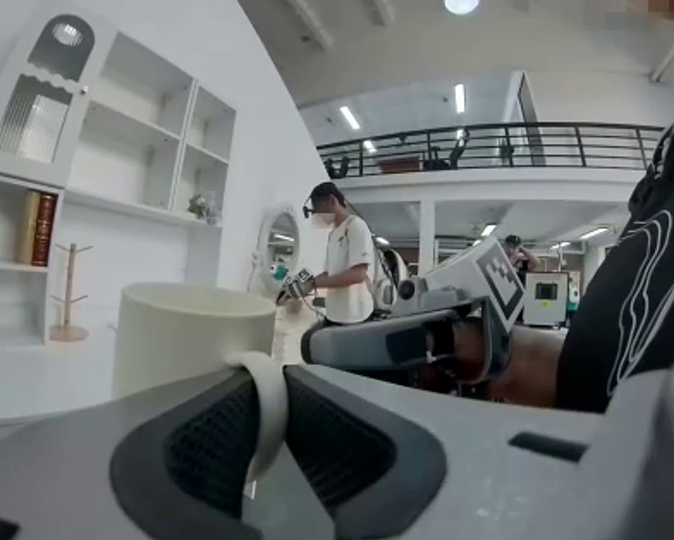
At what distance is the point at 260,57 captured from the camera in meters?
1.585

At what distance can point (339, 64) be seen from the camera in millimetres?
3432

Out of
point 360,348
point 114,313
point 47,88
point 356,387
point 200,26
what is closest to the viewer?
point 356,387

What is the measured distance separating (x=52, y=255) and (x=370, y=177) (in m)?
4.681

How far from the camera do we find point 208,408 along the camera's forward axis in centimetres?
7.3

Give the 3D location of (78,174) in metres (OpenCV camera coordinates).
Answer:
(-0.965, -0.356, 0.627)

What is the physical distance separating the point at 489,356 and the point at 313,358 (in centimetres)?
12.1

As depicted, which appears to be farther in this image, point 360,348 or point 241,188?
point 241,188

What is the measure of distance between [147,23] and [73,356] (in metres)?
1.591

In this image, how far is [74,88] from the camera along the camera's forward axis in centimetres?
41.0

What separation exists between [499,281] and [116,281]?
1241mm

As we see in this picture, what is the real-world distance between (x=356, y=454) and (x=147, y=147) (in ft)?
4.242

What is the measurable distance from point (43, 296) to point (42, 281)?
0.188ft

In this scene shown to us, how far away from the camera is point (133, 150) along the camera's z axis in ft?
2.712

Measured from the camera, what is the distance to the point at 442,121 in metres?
4.420

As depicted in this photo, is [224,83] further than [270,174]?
No

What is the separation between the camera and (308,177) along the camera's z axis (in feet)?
7.782

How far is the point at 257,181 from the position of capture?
1.686 metres

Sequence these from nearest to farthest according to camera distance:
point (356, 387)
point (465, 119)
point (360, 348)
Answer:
point (356, 387) → point (360, 348) → point (465, 119)

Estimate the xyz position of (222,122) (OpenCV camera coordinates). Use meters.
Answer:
(-0.565, -0.774, 1.128)

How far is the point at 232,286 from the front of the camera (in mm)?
1557

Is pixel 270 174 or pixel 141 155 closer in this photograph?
pixel 141 155

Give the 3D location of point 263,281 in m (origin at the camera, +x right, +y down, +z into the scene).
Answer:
(-0.525, 0.087, 1.840)
